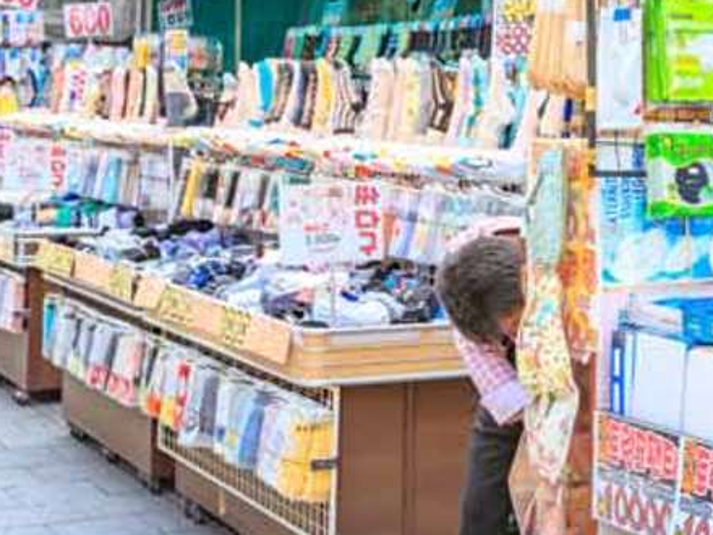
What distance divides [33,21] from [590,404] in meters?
11.1

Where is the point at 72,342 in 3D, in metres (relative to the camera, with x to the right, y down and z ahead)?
(-1.42, 0.38, 8.58)

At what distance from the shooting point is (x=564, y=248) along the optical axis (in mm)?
4314

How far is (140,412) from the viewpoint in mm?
7862

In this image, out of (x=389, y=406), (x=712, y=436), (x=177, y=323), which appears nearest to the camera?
(x=712, y=436)

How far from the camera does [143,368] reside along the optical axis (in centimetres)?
759

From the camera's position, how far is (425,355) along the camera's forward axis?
600 cm

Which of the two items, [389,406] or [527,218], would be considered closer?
[527,218]

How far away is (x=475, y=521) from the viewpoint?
16.0 feet

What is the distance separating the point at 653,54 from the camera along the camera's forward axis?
424 centimetres

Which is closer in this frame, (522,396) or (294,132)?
(522,396)

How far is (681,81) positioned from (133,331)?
163 inches

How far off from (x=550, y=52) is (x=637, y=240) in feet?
1.85

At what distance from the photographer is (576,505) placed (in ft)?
14.5

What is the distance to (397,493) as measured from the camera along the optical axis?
20.0ft

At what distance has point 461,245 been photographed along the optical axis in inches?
188

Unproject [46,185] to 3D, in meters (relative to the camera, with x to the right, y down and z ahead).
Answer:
(-2.05, -0.55, 11.30)

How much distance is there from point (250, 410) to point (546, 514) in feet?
6.81

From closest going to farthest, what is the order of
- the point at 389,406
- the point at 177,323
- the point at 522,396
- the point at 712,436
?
the point at 712,436, the point at 522,396, the point at 389,406, the point at 177,323

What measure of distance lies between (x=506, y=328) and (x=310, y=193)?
90.9 inches

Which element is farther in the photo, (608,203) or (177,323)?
(177,323)

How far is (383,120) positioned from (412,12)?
600cm

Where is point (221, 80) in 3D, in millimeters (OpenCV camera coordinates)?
(-832, -1178, 10401)
